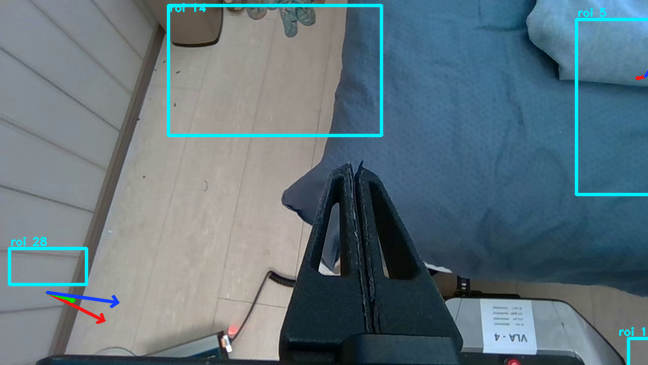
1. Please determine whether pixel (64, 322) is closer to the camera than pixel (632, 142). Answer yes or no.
No
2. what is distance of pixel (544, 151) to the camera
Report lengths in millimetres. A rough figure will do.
372
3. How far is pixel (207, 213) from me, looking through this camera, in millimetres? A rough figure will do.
965
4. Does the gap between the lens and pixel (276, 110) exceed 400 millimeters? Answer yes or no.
Yes
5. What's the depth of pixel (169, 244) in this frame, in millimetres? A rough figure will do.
955
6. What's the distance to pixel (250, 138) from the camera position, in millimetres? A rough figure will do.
997
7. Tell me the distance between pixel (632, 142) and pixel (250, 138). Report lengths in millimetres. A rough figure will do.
858
